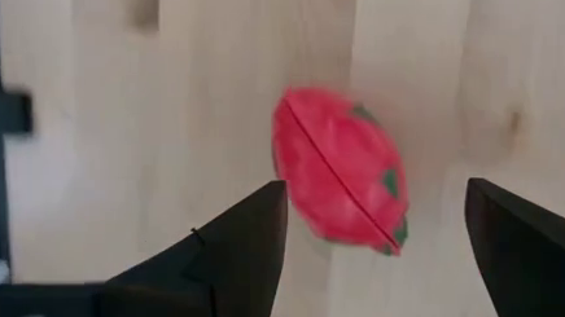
(1) Edge to edge, how wide is the big oval red toy fruit seen at (x=340, y=170) (centimeters)? A rough figure will do.
Solution: 5
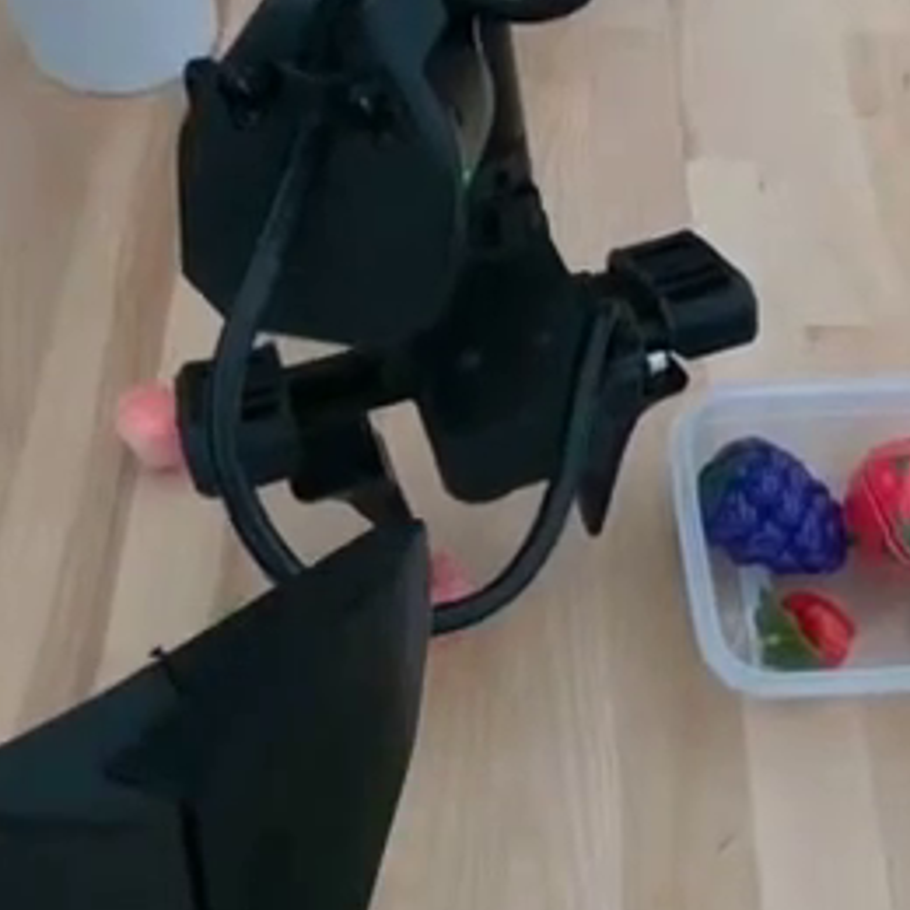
(2) Edge to edge, how wide is the purple fruit seen at (x=761, y=498) (centimeters)? A rough figure will do.
Solution: 5
